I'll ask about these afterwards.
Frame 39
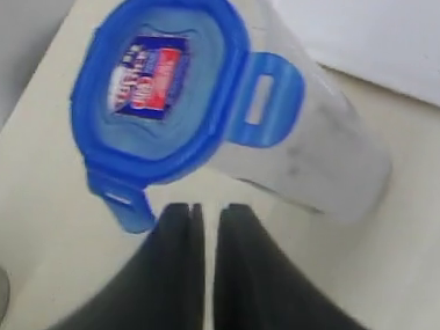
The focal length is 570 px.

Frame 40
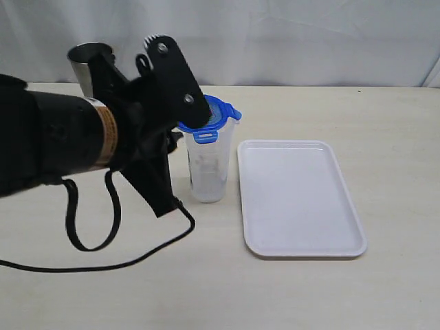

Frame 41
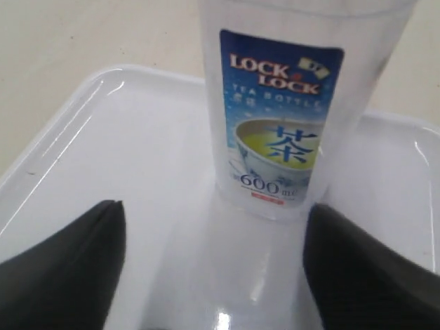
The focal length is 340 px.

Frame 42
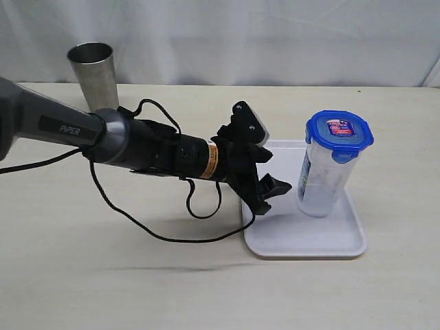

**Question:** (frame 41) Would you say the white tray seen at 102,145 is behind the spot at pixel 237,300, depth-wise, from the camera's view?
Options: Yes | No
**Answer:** Yes

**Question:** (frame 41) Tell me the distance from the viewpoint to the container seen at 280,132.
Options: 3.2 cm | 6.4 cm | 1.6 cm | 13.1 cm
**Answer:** 13.1 cm

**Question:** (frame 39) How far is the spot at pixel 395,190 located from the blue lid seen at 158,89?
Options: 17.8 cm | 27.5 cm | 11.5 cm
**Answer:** 17.8 cm

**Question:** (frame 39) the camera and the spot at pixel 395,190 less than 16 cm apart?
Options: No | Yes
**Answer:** No

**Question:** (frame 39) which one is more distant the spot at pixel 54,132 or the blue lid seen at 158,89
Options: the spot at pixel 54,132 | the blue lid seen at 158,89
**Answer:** the spot at pixel 54,132

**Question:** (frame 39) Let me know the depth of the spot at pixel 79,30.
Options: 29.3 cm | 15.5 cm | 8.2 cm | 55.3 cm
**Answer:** 55.3 cm

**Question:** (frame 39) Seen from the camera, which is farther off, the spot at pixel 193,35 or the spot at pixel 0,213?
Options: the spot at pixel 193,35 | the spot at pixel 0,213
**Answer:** the spot at pixel 0,213

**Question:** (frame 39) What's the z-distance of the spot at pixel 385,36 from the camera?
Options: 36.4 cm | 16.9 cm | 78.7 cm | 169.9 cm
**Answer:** 36.4 cm

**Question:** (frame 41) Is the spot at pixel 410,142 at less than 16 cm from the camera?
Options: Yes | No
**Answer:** No

